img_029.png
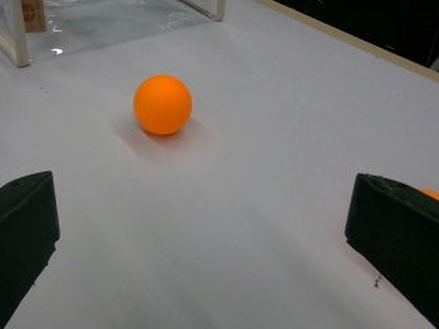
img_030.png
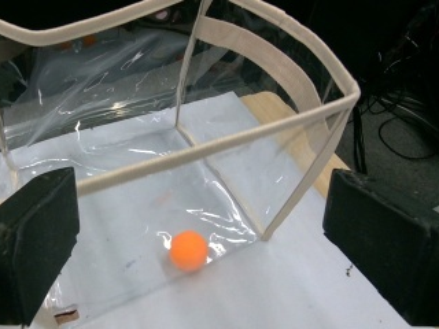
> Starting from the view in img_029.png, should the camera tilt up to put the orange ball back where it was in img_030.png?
yes
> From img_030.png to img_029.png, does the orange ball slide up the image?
yes
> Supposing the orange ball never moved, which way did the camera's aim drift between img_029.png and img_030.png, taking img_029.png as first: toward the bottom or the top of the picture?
the top
